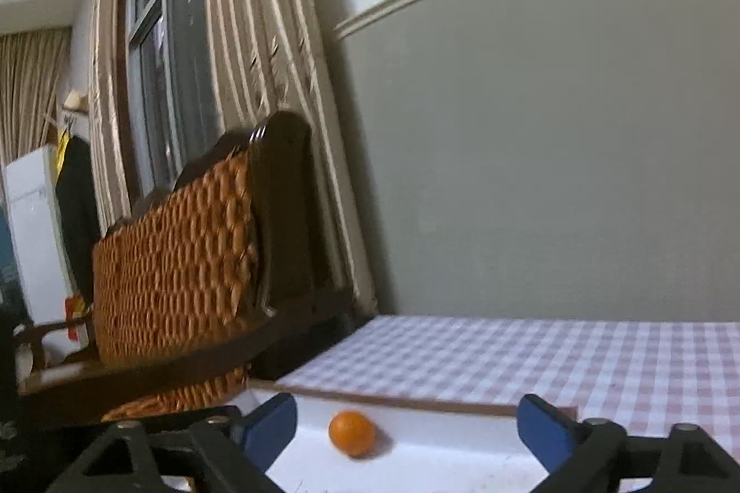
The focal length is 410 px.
> the smoother yellow-orange fruit at 352,432 broader than 1 in
Yes or no?
Yes
